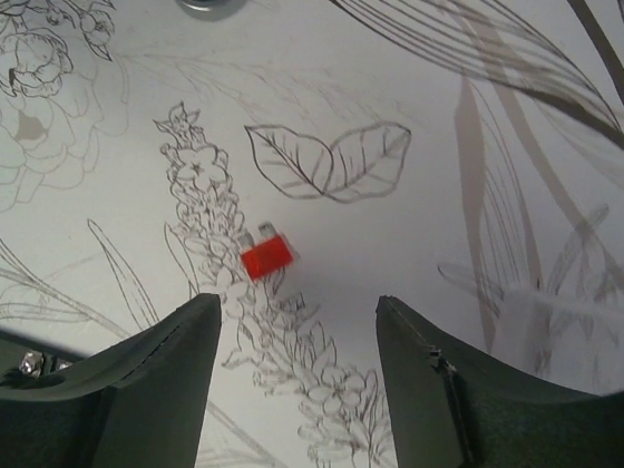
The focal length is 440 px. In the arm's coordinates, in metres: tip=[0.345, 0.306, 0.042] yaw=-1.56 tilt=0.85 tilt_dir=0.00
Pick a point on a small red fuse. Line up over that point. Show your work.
Small red fuse: pixel (270, 255)
Where the gripper would land: (290, 293)
Error right in the picture ≈ -0.009 m
Error up in the picture ≈ 0.015 m
Picture right, in the arm's axes = (cos(yaw), sin(yaw)) = (cos(-1.56), sin(-1.56)) = (0.011, -1.000)
Picture up, in the arm's axes = (-sin(yaw), cos(yaw)) = (1.000, 0.011)
Move = error right × picture right + error up × picture up = -0.009 × (0.011, -1.000) + 0.015 × (1.000, 0.011) = (0.015, 0.009) m
Target = tip + move = (0.345, 0.306) + (0.015, 0.009) = (0.360, 0.315) m
Length of the move = √(0.015² + 0.009²) = 0.017 m
Lined up before the move (within 0.02 m)? 0.017 < 0.02, so yes
